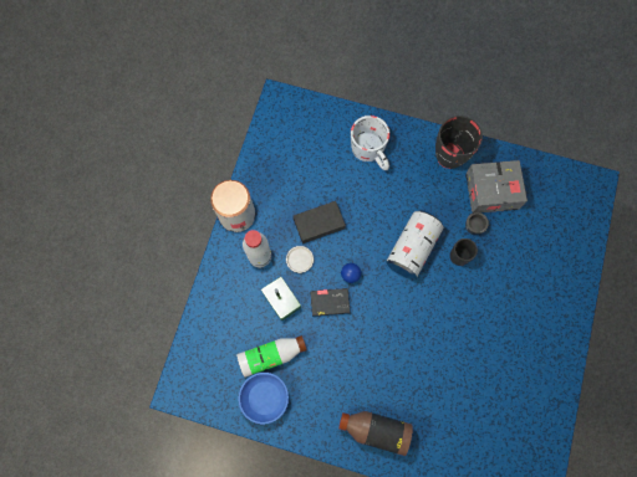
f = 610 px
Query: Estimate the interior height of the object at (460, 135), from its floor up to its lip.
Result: 10 centimeters.
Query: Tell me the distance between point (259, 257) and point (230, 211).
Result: 10 centimeters.
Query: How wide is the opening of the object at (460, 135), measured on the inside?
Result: 8 centimeters.
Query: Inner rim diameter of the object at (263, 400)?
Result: 9 centimeters.
